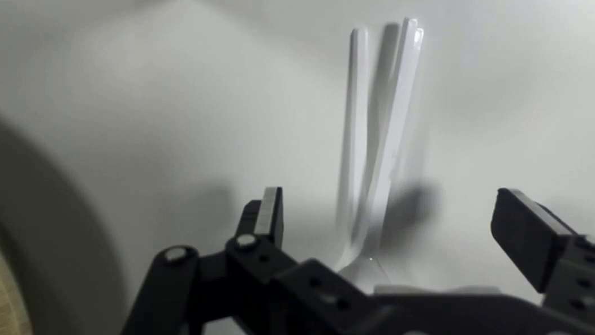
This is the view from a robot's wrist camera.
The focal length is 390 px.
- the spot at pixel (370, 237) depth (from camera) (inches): 8
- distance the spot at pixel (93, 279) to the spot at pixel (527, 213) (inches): 8
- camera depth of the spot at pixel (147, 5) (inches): 7
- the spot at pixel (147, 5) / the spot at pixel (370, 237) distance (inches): 6
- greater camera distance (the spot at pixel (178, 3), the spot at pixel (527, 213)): spot at pixel (178, 3)
